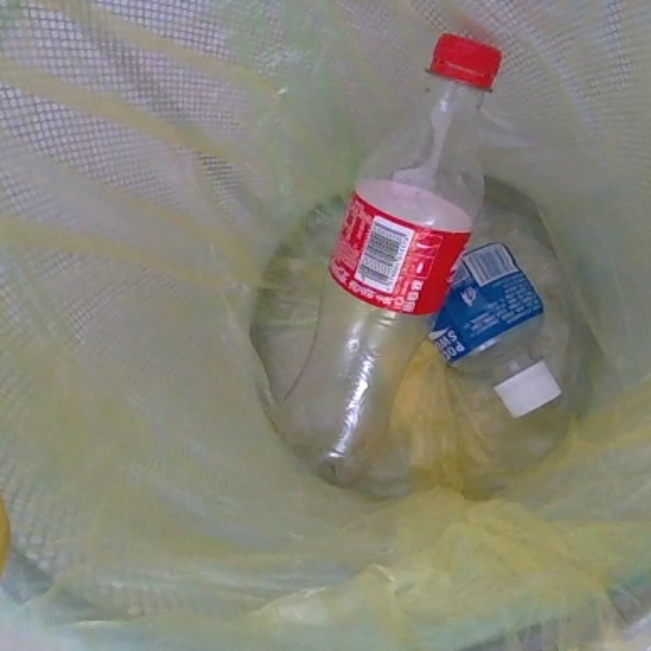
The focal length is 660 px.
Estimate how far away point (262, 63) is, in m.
0.313
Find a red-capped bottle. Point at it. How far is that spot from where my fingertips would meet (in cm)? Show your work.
Where the fingertips would meet: at (333, 505), depth ≈ 9.3 cm
Red-capped bottle: at (419, 193), depth ≈ 30.5 cm
Ahead = object depth - fingertip depth = 30.5 - 9.3 = 21.2 cm
Right of the fingertips ≈ 4.3 cm
Down from the fingertips ≈ -6.4 cm
Distance = √(ahead² + right² + down²) = √(21.2² + 4.3² + (-6.4)²) = 22.6 cm
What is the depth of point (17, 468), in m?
0.195
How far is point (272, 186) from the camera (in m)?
0.395
